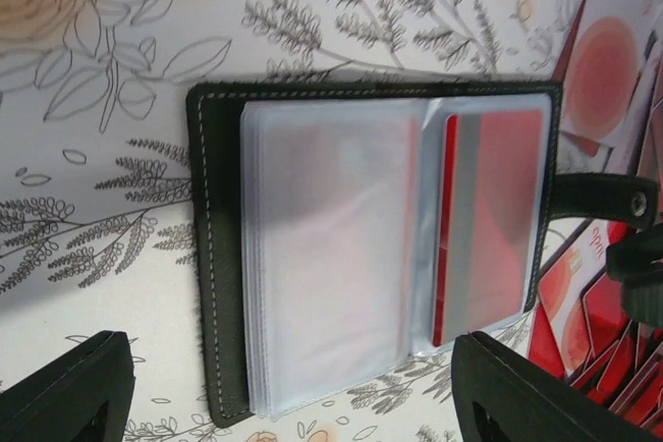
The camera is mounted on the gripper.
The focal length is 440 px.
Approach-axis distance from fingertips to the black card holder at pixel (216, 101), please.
Close to 44 mm.
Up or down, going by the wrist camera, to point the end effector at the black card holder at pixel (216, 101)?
It's up.
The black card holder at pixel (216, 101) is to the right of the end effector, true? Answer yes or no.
No.
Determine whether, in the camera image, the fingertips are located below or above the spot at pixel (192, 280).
In the camera image, the fingertips are below the spot at pixel (192, 280).
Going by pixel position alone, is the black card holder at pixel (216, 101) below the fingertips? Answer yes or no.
No.
